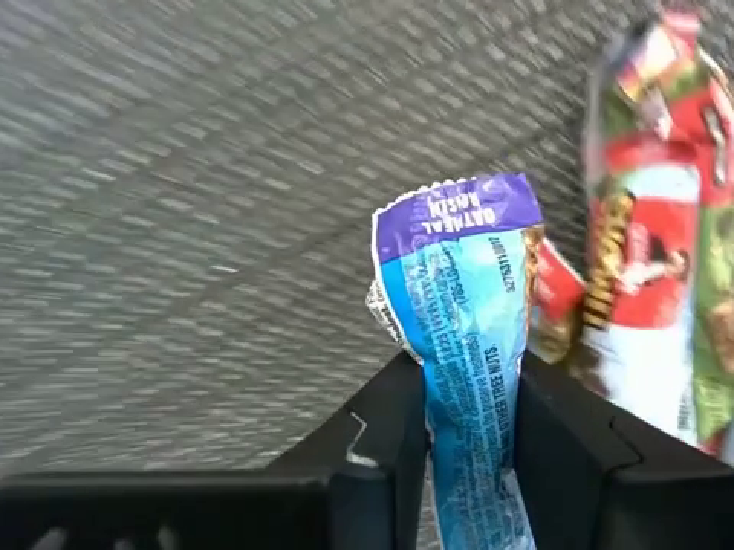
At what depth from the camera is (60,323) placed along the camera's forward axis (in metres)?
0.14

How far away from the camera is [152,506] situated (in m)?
0.04

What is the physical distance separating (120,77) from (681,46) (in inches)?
5.42

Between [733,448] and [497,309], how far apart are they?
108mm

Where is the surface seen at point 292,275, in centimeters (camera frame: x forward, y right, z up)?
(14.4, -2.1, 0.0)

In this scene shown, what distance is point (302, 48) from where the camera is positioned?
0.424 ft

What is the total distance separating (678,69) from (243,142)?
0.11 meters

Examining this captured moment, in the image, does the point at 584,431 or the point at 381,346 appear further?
the point at 381,346

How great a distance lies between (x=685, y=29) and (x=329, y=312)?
0.388 feet

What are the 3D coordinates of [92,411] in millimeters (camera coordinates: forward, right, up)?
(151, -79, -40)

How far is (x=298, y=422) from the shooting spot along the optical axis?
15.5 cm

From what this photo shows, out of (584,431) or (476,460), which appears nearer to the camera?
(584,431)

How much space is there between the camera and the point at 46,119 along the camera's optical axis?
0.13 meters

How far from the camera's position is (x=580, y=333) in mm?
117

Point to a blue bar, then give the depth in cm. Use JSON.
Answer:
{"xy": [462, 323], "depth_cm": 8.1}

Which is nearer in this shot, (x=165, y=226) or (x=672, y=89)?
(x=672, y=89)

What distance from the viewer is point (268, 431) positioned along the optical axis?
0.510 ft

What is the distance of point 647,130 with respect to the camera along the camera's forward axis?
0.373 ft
